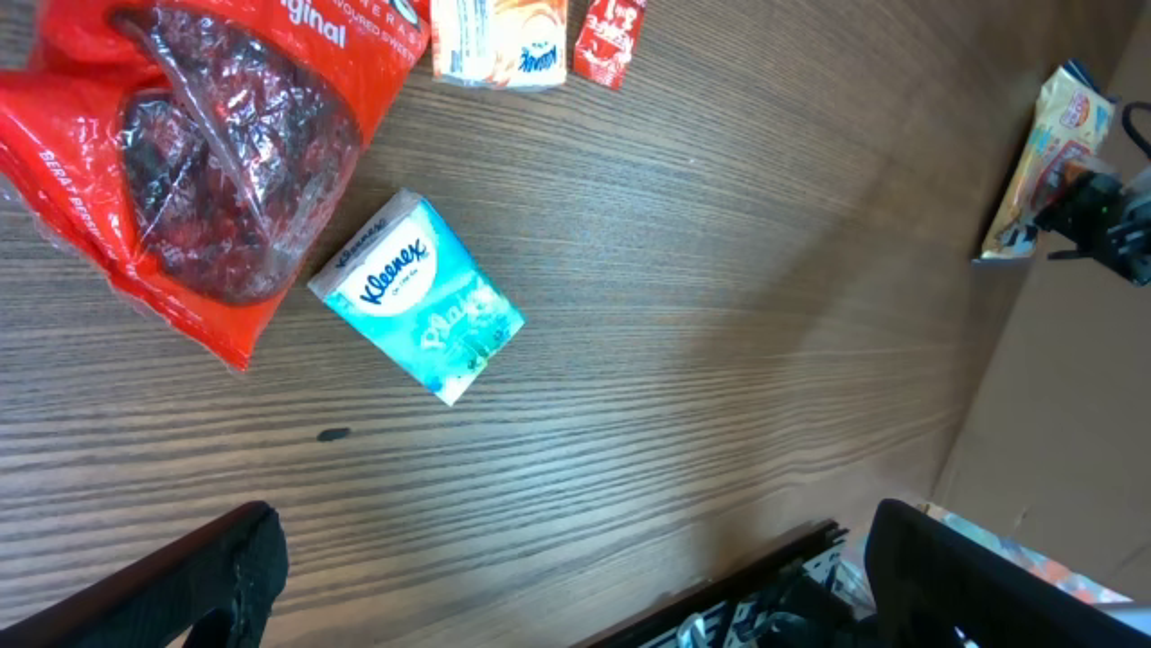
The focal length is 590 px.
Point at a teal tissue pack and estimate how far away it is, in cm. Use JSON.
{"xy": [405, 285], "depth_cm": 21.1}
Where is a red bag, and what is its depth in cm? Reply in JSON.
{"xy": [193, 108], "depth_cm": 13.7}
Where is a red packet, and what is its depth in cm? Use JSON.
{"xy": [608, 35], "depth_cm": 25.9}
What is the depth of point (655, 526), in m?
0.44
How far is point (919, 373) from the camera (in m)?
0.70
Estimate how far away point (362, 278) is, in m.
0.20
